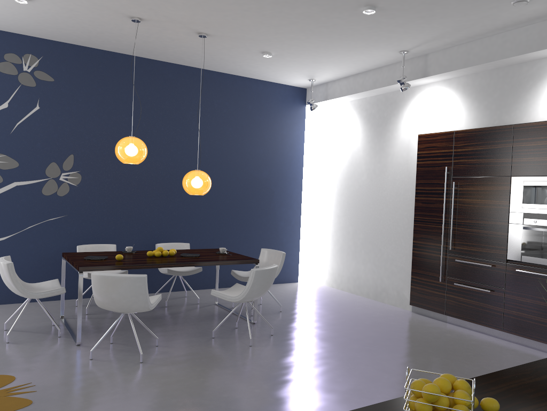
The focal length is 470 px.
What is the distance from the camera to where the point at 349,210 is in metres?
7.91

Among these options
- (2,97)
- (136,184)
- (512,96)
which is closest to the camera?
(512,96)

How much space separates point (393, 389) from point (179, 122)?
5.01 metres

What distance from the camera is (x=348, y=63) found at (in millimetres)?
6811

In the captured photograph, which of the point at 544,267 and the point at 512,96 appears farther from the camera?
the point at 512,96

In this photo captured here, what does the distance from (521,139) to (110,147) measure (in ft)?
17.5

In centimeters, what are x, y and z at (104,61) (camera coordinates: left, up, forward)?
(238, 203, 668)

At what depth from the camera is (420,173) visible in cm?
659

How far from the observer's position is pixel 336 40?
584 centimetres

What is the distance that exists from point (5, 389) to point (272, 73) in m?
5.66

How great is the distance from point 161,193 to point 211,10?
10.0 ft

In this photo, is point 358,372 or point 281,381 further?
point 358,372

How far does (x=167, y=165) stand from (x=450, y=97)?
4141mm

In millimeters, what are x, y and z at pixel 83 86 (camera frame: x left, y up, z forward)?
(2624, 1635, 6545)

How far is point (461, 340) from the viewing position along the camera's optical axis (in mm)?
5441

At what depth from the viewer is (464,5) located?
15.2ft

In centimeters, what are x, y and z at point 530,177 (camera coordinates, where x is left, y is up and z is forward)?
(-286, 31, 527)

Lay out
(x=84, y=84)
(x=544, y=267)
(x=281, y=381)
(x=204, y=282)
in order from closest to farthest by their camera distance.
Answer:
1. (x=281, y=381)
2. (x=544, y=267)
3. (x=84, y=84)
4. (x=204, y=282)

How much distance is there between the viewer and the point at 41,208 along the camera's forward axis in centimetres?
633

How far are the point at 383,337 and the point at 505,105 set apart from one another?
308 cm

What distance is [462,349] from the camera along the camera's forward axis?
16.7ft

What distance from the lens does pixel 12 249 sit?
243 inches
